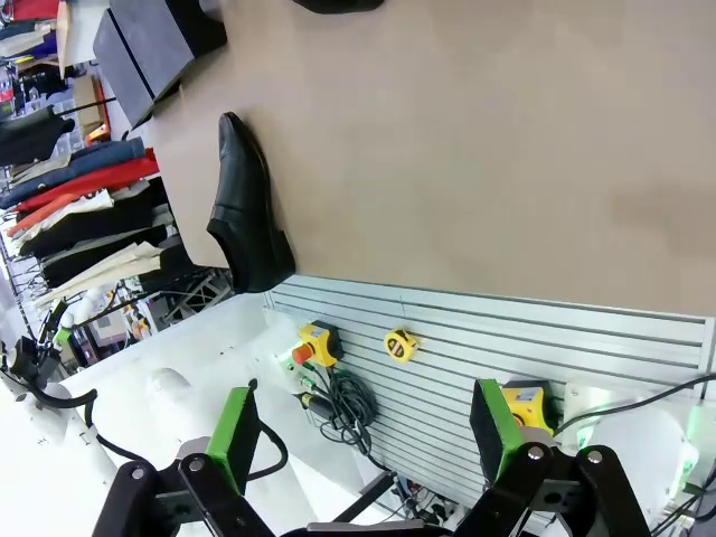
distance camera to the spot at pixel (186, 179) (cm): 82.3
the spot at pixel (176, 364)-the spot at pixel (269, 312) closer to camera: spot at pixel (269, 312)
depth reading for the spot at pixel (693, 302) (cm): 23.3
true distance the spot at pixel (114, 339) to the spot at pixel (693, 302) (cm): 416.0
